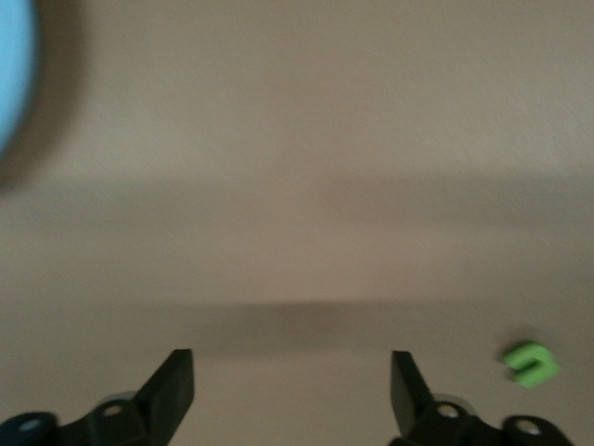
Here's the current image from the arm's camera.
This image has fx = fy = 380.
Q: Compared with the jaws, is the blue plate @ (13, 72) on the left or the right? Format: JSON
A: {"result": "left"}
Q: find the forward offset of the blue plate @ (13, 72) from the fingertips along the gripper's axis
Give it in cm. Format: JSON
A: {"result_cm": 3.6}
